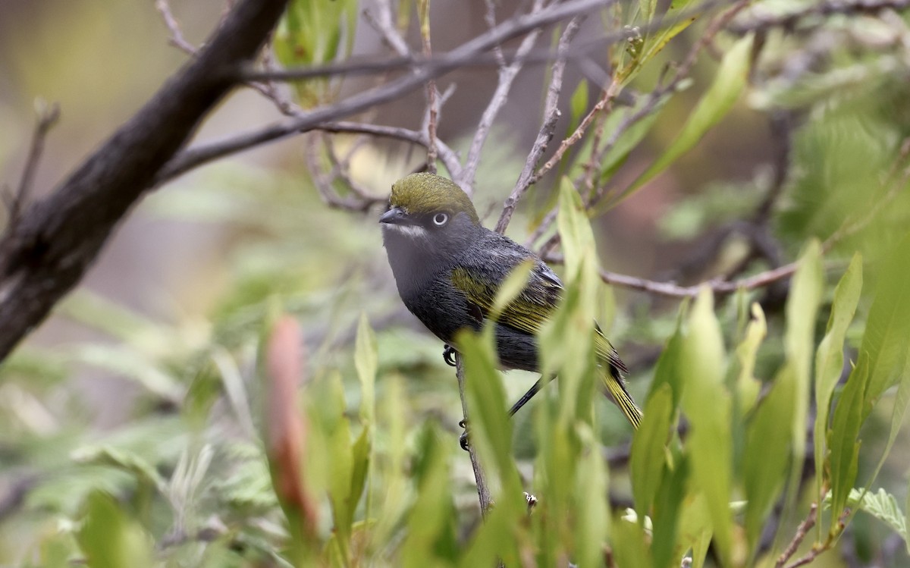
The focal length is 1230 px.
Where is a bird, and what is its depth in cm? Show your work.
Pixel: (472, 281)
Opposite edges: (390, 202), (638, 423)
Apparent span = √((638 − 390)² + (423 − 202)²) = 332 px
Actual span ≈ 9.8 cm
Distance = focal length × actual span ÷ apparent span = 1230 × 9.8 ÷ 332 = 36.3 cm
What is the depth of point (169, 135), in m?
0.292
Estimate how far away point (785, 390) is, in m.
0.216
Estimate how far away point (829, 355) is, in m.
0.239
